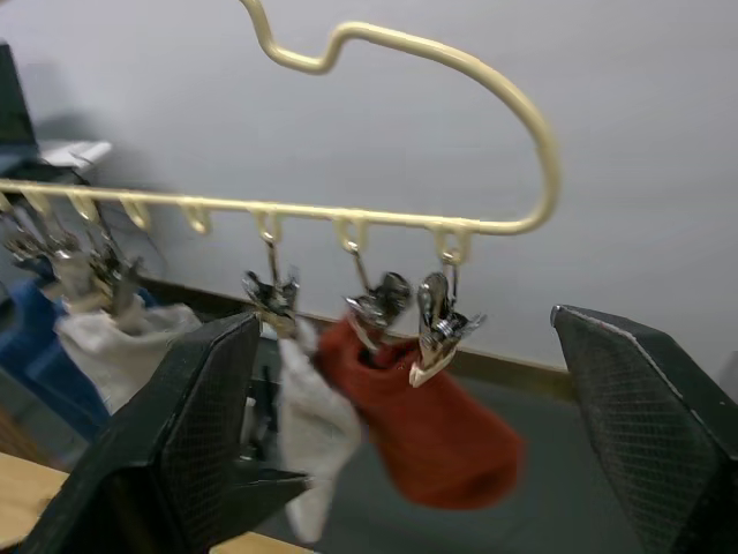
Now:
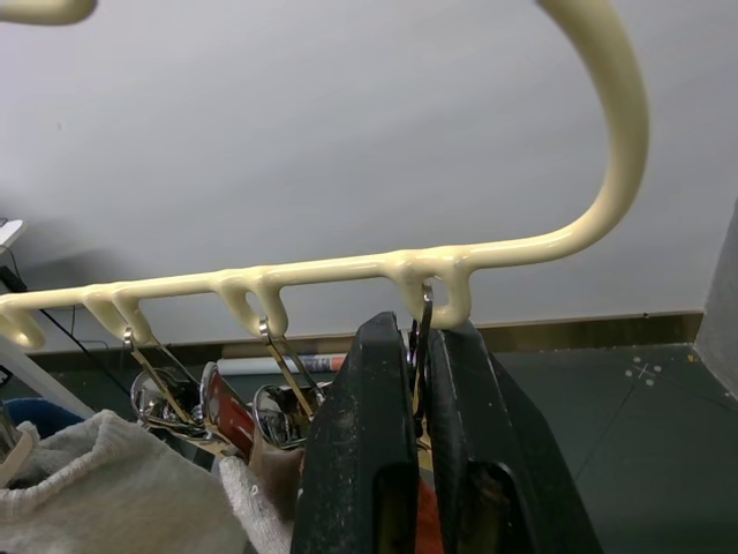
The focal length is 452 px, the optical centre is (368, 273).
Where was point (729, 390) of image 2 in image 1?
hidden
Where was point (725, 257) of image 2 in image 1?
out of view
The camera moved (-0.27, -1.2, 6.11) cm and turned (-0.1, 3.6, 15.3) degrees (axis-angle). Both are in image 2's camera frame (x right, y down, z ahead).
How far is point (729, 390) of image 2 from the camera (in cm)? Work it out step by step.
Same point in image 1: hidden, so can't triangulate
Depth ≈ 90.6 cm
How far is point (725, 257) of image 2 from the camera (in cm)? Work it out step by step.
Same point in image 1: out of view, so can't triangulate
Depth ≈ 84.5 cm
